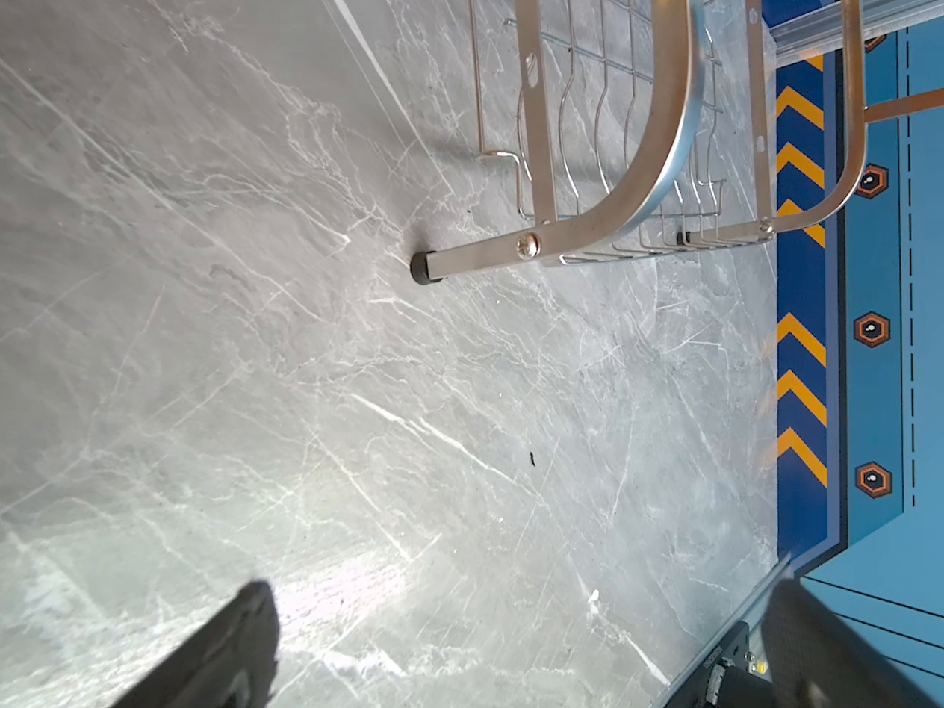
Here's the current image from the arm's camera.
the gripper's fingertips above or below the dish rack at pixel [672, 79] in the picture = Below
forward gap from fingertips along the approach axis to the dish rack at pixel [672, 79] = 0.107 meters
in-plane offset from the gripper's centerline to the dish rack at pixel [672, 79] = Right 0.047 meters / up 0.081 meters
